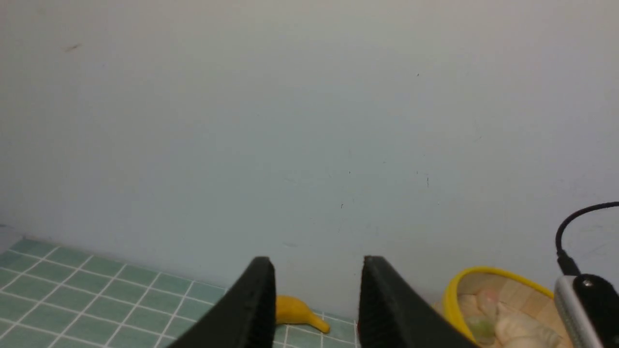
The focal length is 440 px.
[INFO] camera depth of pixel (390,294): 0.093 m.
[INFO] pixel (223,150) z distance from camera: 0.570 m.
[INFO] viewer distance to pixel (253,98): 0.544 m.
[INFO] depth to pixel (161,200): 0.600 m.
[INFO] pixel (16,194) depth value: 0.604 m.
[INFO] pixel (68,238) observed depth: 0.626 m.
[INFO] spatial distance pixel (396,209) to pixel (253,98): 0.240 m.
